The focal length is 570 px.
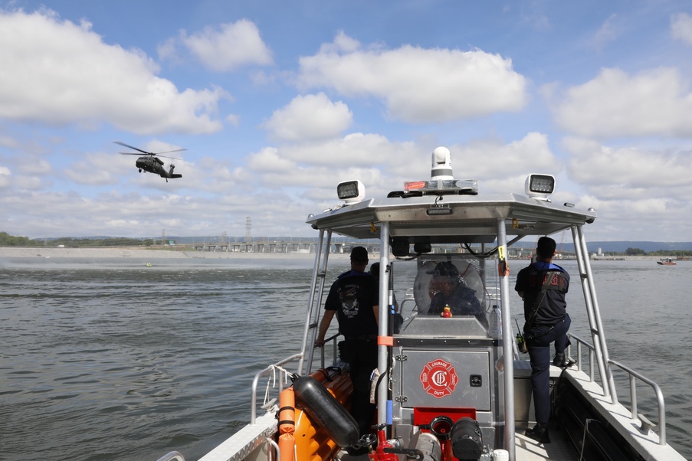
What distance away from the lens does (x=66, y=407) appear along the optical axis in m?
10.2

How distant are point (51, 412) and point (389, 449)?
8610 mm

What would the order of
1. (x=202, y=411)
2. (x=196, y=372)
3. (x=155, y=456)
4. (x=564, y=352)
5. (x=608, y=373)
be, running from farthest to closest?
(x=196, y=372) > (x=202, y=411) > (x=155, y=456) > (x=564, y=352) > (x=608, y=373)

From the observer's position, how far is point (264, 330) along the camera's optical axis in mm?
19411

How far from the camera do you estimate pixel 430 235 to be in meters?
4.83

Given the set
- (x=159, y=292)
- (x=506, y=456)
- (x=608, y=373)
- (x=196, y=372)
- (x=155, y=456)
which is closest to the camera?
(x=506, y=456)

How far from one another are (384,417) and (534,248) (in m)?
2.67

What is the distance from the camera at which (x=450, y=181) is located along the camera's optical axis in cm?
408

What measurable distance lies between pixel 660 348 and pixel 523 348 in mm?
14024

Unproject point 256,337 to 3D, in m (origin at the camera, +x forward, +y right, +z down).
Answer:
(17.93, -2.83, 3.37)

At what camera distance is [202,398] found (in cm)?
1070

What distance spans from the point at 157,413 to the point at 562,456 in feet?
23.8

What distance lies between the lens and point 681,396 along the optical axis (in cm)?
1147

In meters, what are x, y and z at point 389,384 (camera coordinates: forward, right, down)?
(4.17, 0.32, 1.13)

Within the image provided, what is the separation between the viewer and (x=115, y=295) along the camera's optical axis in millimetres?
32096

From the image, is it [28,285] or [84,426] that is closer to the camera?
[84,426]

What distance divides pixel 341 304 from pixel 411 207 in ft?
4.66

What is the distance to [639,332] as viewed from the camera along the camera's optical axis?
19640 millimetres

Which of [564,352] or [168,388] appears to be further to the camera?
[168,388]

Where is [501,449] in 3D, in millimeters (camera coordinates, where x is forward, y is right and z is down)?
(3931, 1074, 1510)

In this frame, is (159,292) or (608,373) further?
(159,292)

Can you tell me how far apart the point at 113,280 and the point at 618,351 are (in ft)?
130

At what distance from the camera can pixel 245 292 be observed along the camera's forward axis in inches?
1381
